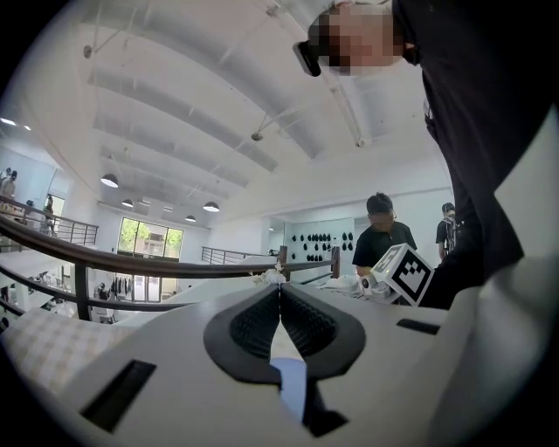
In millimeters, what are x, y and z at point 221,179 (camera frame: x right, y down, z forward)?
(-2091, -1504, 4541)

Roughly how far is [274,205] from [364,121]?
9.717 feet

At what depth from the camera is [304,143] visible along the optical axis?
9.396ft

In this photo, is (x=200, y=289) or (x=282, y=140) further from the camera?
(x=282, y=140)

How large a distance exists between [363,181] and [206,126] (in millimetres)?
3664

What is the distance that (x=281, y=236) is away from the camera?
18.086 feet

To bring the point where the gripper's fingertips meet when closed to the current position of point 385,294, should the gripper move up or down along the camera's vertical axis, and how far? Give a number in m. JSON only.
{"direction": "down", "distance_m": 0.048}

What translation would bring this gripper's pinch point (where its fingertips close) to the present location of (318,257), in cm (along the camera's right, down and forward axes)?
(143.4, 131.2, 442.5)

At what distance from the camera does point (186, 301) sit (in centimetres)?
156.5

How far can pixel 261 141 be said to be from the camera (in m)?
3.045

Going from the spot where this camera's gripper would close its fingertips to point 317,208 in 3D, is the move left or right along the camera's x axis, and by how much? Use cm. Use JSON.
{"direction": "right", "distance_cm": 92.7}

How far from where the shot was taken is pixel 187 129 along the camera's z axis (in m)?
2.506

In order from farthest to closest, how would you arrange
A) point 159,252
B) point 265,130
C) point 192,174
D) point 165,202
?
point 159,252 → point 165,202 → point 192,174 → point 265,130

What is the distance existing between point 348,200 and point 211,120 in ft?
11.412

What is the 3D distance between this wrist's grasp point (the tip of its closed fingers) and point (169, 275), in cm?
70.3

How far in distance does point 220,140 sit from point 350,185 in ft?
10.370

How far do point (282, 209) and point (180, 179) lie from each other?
13.441 feet

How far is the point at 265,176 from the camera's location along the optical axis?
436.7 centimetres

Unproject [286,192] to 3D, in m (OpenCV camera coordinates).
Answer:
(0.243, -0.774, 3.635)

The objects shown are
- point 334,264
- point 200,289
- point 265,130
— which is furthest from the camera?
point 265,130

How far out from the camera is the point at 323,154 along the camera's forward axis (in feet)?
10.108

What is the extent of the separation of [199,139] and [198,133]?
21.4 cm

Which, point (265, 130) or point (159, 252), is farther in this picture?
point (159, 252)

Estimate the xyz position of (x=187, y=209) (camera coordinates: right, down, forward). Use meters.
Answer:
(-4.485, -0.501, 5.778)

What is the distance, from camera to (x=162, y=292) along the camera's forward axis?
5136 millimetres

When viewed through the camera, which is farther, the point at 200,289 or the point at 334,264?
the point at 334,264

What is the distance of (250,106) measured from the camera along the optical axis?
2061mm
